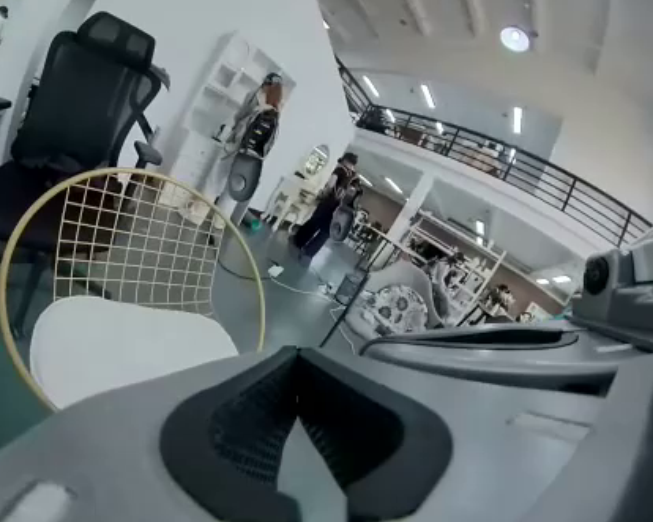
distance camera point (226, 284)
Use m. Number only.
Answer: 1.61
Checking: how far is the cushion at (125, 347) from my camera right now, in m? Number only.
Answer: 0.34
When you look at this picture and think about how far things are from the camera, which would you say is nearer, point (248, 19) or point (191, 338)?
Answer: point (191, 338)
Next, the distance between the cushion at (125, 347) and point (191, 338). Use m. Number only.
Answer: 0.15
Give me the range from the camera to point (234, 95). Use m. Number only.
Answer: 2.10
